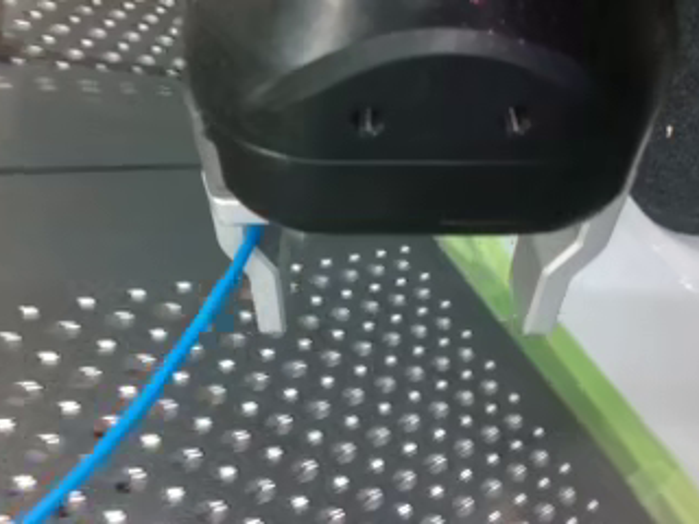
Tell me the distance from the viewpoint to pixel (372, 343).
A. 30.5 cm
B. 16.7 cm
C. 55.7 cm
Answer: A. 30.5 cm
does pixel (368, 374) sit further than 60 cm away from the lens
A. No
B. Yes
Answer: A. No
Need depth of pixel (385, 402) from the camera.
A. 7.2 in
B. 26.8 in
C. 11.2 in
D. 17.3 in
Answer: C. 11.2 in
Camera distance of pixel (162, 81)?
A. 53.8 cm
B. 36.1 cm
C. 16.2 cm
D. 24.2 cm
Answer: B. 36.1 cm
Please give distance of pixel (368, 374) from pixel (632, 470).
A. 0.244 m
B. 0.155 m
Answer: B. 0.155 m
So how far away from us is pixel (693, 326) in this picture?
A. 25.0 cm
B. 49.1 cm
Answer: B. 49.1 cm
